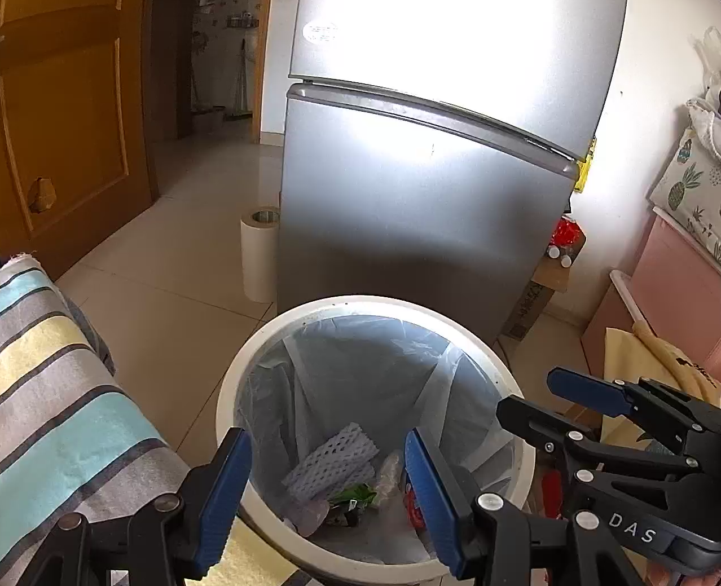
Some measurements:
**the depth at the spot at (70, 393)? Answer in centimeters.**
around 14.7 cm

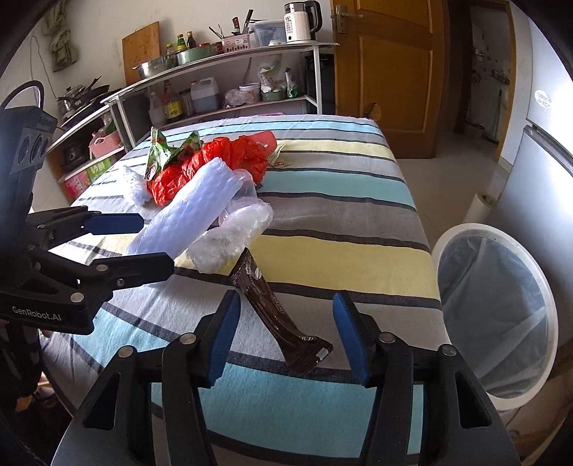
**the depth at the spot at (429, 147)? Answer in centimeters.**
around 121.3 cm

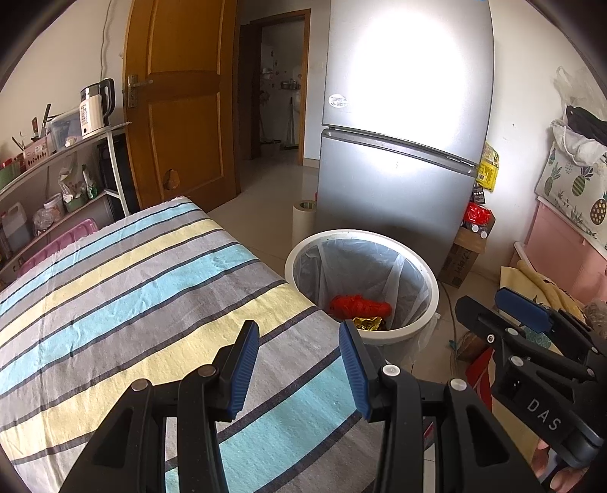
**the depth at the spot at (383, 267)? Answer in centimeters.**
around 43.4 cm

